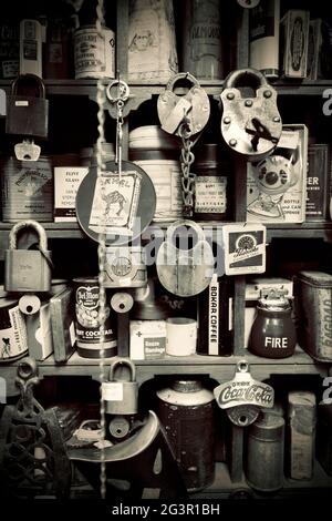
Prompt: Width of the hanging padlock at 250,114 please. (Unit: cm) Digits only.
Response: 7.1

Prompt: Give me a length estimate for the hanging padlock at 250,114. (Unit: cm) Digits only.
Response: 11.4

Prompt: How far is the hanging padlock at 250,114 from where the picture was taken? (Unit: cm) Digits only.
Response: 86.2

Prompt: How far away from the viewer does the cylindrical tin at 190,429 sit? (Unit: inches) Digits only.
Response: 36.3

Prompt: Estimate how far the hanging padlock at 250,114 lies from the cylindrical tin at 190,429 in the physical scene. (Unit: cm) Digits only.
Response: 41.4

